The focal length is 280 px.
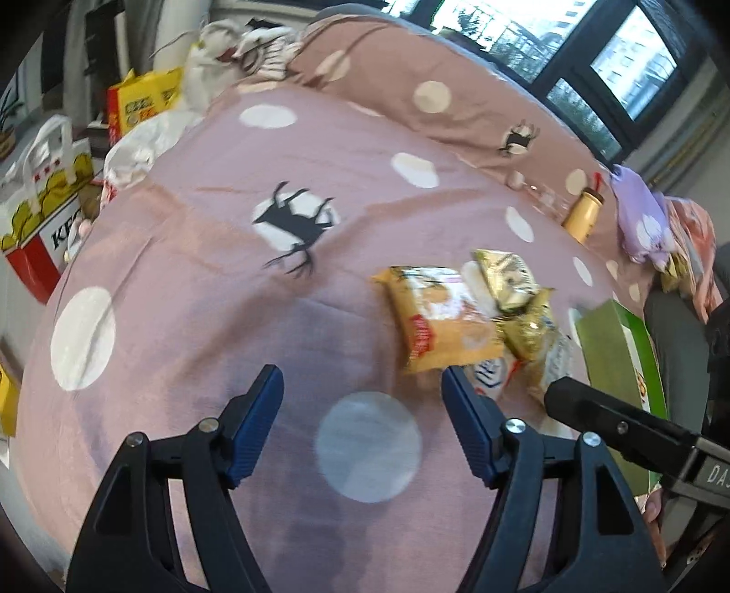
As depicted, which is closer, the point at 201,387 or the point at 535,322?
the point at 201,387

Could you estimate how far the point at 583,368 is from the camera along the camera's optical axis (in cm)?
28.4

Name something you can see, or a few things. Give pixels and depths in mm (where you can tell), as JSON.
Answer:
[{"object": "yellow box", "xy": [141, 105]}, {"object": "yellow bottle", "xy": [583, 214], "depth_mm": 499}, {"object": "pillow", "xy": [410, 77], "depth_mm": 391}, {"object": "green box", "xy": [615, 356]}, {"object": "pink dotted bedspread", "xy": [191, 255], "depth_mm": 159}, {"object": "purple plush toy", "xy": [639, 219]}]

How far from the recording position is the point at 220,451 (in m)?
0.064

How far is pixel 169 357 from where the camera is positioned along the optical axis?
0.417 ft

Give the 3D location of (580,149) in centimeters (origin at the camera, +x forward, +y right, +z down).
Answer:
(45.4, 52.0, -36.2)

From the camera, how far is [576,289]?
14.92 inches

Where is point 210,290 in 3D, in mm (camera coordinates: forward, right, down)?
(155, -97, -5)

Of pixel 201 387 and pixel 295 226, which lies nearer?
pixel 201 387

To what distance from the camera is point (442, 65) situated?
1.219 ft

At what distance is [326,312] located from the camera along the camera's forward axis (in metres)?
0.188

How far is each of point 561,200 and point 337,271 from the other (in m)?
0.592

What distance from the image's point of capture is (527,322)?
8.38 inches

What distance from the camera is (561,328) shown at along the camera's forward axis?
302 millimetres

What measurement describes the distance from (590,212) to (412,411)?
663 mm

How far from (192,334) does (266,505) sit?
10.5cm

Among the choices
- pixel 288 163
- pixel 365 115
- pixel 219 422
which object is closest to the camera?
pixel 219 422

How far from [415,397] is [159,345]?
0.549 ft
